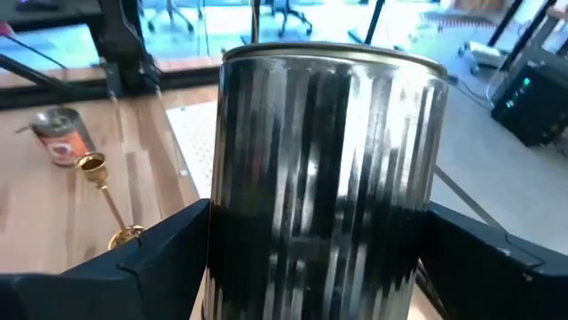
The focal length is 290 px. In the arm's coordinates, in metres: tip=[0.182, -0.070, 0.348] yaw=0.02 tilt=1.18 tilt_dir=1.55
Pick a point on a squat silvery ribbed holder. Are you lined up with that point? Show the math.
Squat silvery ribbed holder: pixel (328, 169)
Going straight down, the gripper lands at: (317, 208)
Gap right in the image: about -0.004 m
Gap up in the image: about -0.019 m (measured in the arm's xy plane; from this camera angle, the point appears above the landing spot)
Image right, in the arm's axes = (cos(yaw), sin(yaw)) = (cos(0.02), sin(0.02)) = (1.000, 0.020)
Image up, in the arm's axes = (-sin(yaw), cos(yaw)) = (-0.020, 1.000)
Move = gap right * image right + gap up * image up = -0.004 * (1.000, 0.020) + (-0.019) * (-0.020, 1.000) = (-0.004, -0.019) m
New position = tip + move = (0.182, -0.070) + (-0.004, -0.019) = (0.178, -0.089) m
Length of the move = sqrt((-0.004)^2 + (-0.019)^2) = 0.019 m
Lined up (within 0.02 m)? 0.019 < 0.02, so yes
